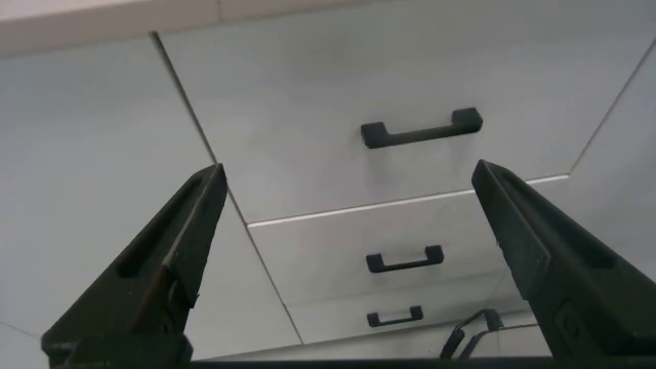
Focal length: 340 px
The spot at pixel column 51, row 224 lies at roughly 33.7 cm from the camera.
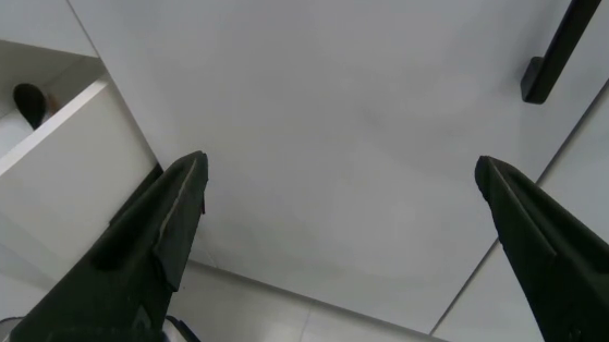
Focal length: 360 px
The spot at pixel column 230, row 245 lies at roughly 60.3 cm from the camera.
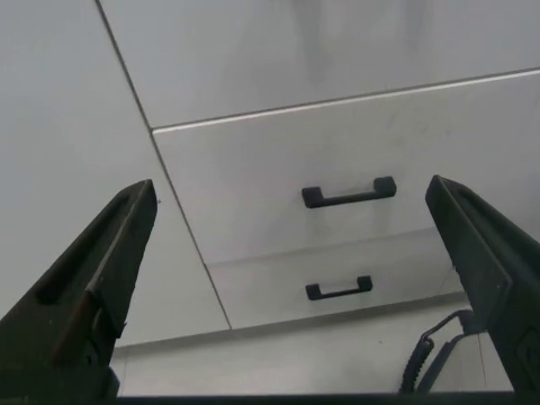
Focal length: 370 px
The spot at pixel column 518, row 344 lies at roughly 8.4 cm from the camera.
